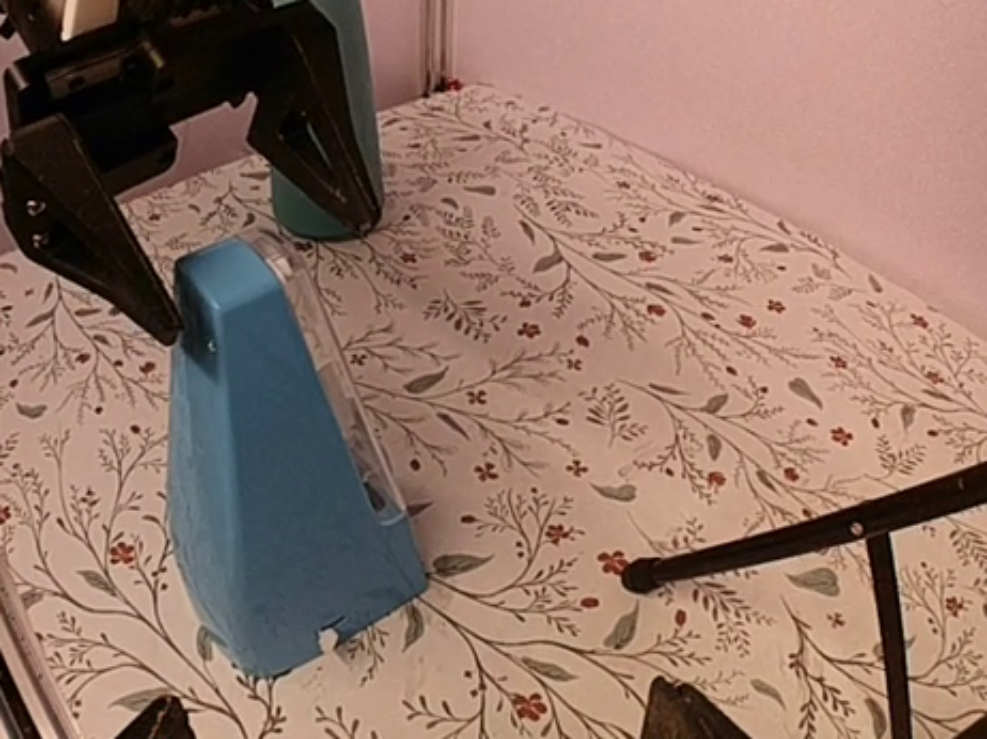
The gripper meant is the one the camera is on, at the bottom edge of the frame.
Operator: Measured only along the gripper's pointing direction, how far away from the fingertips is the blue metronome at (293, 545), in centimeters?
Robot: 16.6
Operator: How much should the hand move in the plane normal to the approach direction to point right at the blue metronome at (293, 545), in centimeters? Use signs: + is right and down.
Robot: [-4.9, 10.4]
